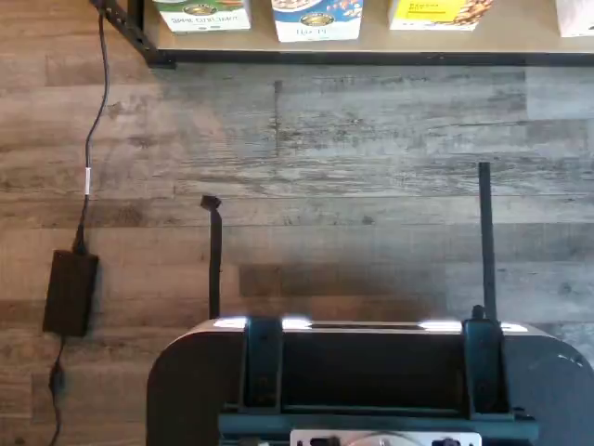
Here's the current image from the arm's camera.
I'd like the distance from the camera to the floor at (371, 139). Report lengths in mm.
Estimated at 952 millimetres.
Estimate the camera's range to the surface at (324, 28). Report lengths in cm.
Close to 82.5 centimetres.
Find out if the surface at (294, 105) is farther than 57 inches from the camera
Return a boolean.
false
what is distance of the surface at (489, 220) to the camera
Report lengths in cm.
It's about 94.1 centimetres away.
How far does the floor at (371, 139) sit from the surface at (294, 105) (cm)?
About 14.5 centimetres apart.
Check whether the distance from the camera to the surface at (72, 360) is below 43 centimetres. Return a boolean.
false
